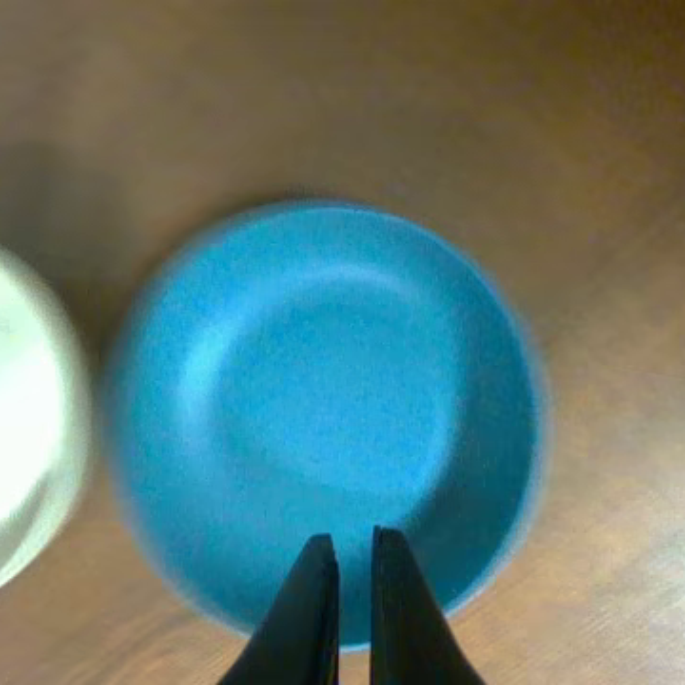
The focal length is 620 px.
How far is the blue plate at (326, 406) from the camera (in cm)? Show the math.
True span ≈ 21.6 cm
Edge pixels: (127, 505), (522, 337)
Span in pixels = √((522 − 127)² + (505 − 337)²) = 429 px
Distance from the camera = focal length × true span ÷ span in pixels = 620 × 21.6 ÷ 429 = 31.2 cm
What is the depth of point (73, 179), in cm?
39.4
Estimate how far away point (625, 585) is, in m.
0.301
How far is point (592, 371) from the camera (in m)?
0.315
